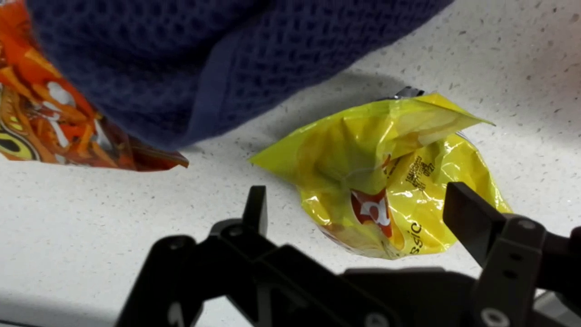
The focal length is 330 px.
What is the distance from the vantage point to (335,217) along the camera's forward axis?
21.4 cm

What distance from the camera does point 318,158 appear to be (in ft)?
0.62

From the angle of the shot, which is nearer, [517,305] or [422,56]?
[517,305]

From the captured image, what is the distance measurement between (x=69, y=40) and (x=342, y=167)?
136 millimetres

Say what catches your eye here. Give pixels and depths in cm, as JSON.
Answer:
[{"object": "dark blue cloth", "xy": [181, 67], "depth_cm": 9.8}, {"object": "orange chip bag", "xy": [59, 118], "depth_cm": 15.2}, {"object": "crumpled yellow chip bag", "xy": [372, 181], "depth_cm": 18.2}]

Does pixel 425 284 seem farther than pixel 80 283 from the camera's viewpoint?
No

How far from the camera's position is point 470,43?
170 millimetres

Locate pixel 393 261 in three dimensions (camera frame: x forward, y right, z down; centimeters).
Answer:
(29.2, 8.8, 8.6)

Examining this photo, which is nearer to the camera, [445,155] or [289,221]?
[445,155]

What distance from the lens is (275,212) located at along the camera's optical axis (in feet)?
0.85

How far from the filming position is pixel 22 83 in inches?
5.62

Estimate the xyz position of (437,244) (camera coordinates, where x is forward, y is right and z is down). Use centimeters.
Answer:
(21.4, 9.3, 5.2)

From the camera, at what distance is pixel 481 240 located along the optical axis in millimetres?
130

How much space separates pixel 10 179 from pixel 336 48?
27.7 centimetres

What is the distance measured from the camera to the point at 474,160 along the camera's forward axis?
20.5 cm

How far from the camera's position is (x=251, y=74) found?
0.10 meters

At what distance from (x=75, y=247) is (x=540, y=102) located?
14.83 inches

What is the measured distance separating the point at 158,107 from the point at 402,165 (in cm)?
14.8
